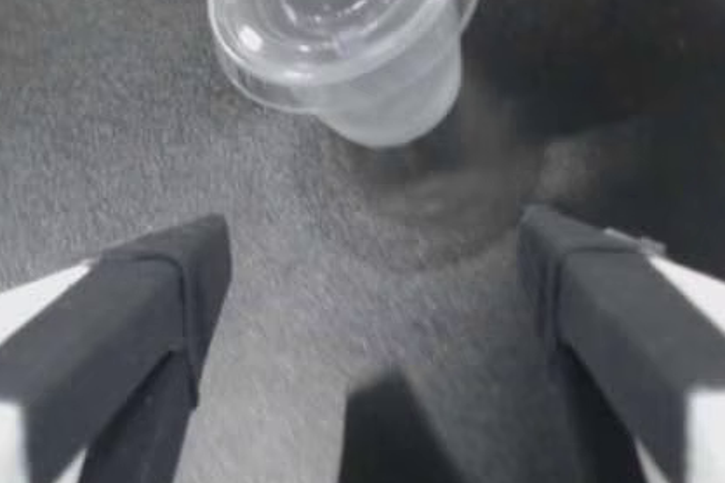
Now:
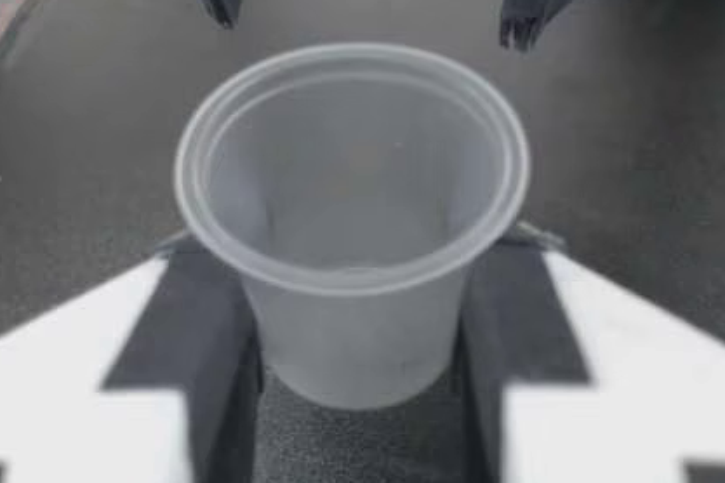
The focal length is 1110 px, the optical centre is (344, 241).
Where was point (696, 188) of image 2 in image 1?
out of view
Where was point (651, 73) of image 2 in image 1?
out of view
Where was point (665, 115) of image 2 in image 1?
out of view
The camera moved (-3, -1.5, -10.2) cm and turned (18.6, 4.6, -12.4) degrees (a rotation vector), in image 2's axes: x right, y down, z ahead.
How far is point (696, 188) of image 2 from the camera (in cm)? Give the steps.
Match in image 1: out of view, so can't triangulate
Estimated depth: about 36.4 cm
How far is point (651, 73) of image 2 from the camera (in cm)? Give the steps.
Match in image 1: out of view, so can't triangulate
Estimated depth: about 41.6 cm
